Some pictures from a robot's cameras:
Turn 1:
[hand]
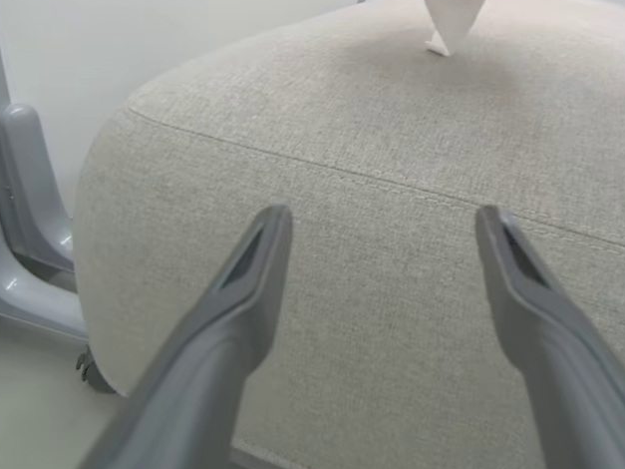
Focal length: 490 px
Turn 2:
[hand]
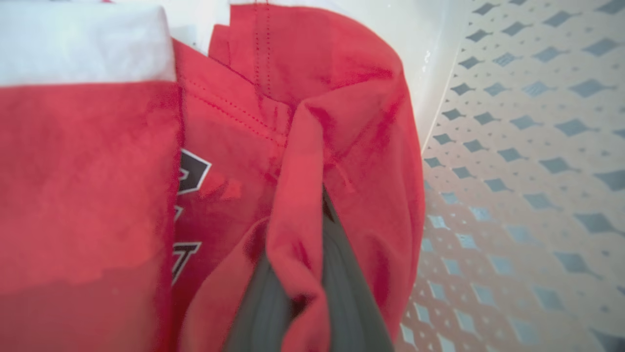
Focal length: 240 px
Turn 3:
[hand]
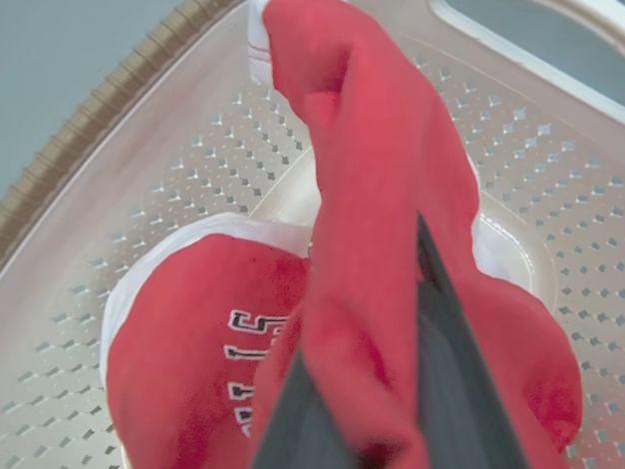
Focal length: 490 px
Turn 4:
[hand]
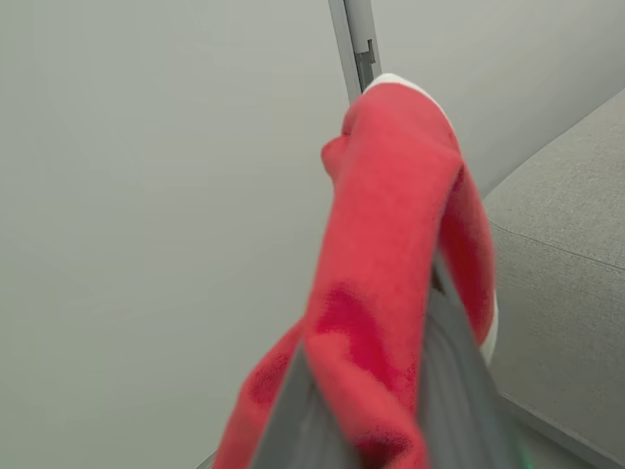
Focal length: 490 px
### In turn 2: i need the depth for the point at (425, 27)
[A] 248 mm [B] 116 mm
B

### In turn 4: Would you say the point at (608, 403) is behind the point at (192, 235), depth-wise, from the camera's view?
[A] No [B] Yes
A

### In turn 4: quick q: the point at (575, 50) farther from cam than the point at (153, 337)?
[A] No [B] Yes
B

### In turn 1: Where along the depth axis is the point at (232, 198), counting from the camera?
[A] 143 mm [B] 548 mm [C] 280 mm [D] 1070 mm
C

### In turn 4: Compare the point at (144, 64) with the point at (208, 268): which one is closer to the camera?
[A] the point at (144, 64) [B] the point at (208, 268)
A

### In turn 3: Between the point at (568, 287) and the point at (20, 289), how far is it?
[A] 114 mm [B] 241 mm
B

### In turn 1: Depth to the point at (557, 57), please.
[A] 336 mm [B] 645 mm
A

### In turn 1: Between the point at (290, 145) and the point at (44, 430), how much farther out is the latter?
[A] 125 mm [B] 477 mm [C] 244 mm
C

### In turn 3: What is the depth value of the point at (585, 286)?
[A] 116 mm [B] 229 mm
B

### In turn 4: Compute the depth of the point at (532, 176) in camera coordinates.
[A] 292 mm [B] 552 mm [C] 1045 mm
B

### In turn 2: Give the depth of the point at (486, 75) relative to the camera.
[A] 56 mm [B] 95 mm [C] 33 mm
B

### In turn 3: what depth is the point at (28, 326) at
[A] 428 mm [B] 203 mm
B

